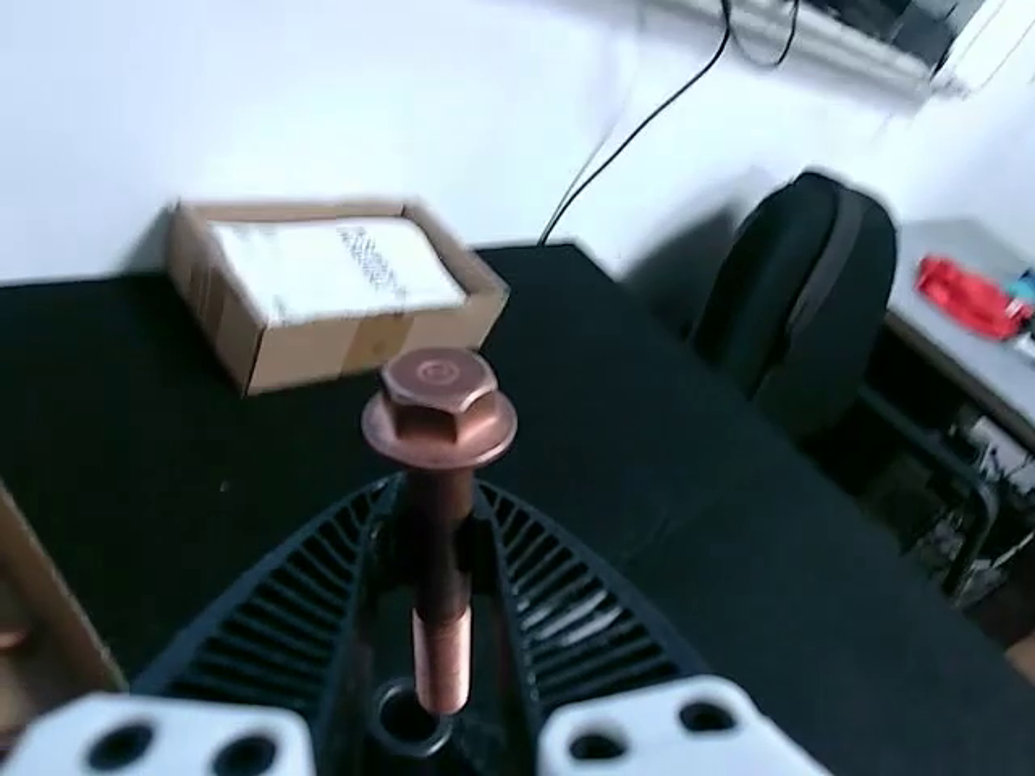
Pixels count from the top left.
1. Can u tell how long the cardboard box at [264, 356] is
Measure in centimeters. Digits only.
20.1
